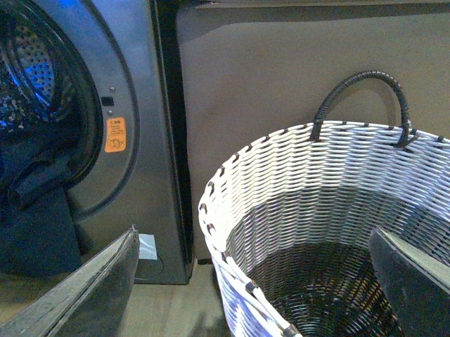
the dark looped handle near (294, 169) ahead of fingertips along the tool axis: 31 cm
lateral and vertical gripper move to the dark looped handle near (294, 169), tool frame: right by 10 cm, down by 15 cm
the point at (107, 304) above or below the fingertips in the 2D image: below
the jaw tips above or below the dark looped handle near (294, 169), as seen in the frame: below
